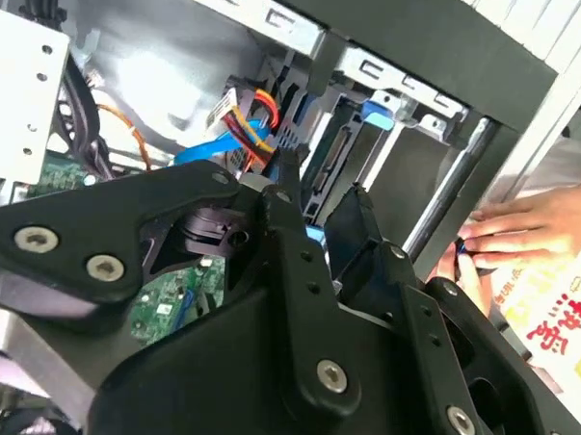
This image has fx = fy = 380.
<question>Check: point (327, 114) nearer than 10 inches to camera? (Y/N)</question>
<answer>Y.</answer>
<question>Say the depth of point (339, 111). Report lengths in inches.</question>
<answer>7.8 inches, roughly.</answer>
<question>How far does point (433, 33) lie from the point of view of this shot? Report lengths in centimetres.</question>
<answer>About 16.5 centimetres from the camera.</answer>
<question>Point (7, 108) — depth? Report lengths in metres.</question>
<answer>About 0.138 metres.</answer>
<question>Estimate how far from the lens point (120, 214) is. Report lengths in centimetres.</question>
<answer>The camera is 7.9 centimetres from point (120, 214).</answer>
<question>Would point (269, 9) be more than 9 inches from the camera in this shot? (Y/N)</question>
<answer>N.</answer>
